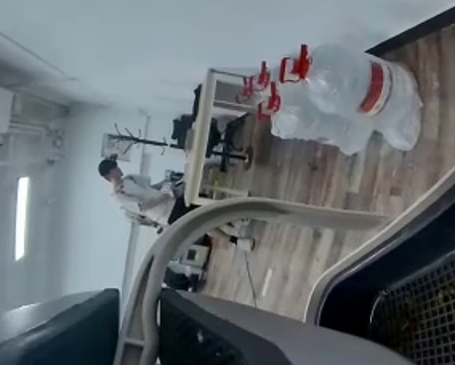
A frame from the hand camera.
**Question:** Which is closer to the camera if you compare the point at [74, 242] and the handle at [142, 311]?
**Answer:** The handle at [142, 311]

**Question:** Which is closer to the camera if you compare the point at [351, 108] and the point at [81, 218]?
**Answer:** The point at [351, 108]

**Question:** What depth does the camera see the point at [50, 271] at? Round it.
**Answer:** 2.8 m

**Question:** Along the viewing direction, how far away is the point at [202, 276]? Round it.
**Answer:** 3.1 m

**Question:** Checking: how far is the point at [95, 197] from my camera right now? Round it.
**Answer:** 3.0 m

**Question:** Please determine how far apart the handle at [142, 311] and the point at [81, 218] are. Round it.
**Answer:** 3.5 m

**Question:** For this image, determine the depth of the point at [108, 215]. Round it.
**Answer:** 3.0 m

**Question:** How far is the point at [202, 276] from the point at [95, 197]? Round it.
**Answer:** 1.8 m

